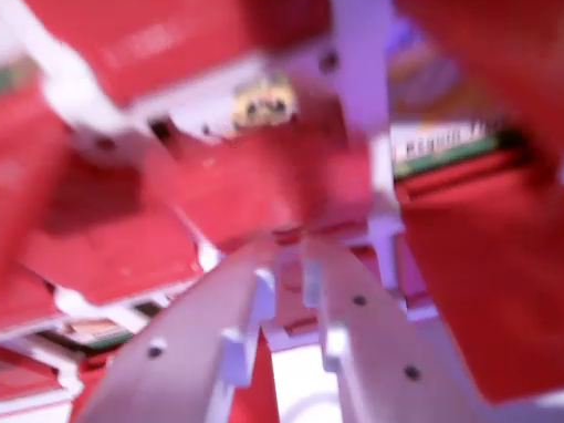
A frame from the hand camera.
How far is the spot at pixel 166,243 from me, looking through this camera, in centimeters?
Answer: 6.7 cm
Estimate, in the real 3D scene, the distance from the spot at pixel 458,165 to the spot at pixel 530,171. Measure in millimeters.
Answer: 11 mm
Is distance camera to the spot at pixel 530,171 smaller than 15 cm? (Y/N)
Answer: Y
